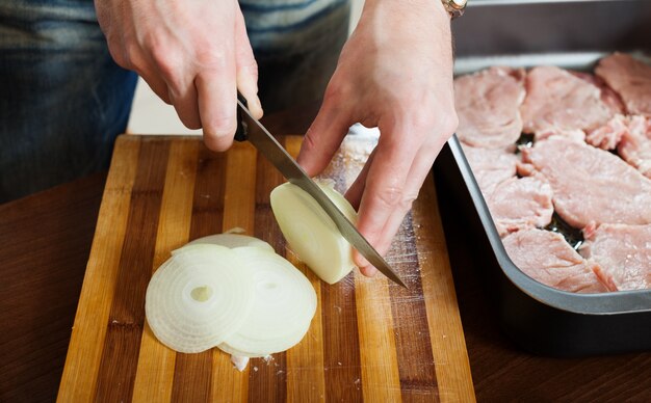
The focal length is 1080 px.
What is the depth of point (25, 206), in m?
0.77
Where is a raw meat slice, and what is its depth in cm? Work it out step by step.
Location: (552, 261)
Endpoints: (506, 237), (607, 290)
Span in the image = √((607 − 506)² + (290 − 237)²) = 114 px
Physical span ≈ 7.9 cm
Depth = focal length × physical span / span in the image = 1080 × 7.9 / 114 = 74.8 cm
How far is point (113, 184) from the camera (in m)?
0.77
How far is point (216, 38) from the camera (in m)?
0.67
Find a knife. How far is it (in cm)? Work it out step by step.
Location: (304, 184)
Endpoints: (237, 95), (404, 286)
Span in the image = √((404 − 237)² + (286 − 95)²) = 254 px
Physical span ≈ 16.5 cm
Depth = focal length × physical span / span in the image = 1080 × 16.5 / 254 = 70.2 cm
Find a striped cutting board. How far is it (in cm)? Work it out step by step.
Location: (342, 325)
Endpoints: (89, 257), (461, 334)
Span in the image = √((461 − 89)² + (334 − 257)²) = 380 px
Physical span ≈ 25.1 cm
Depth = focal length × physical span / span in the image = 1080 × 25.1 / 380 = 71.3 cm
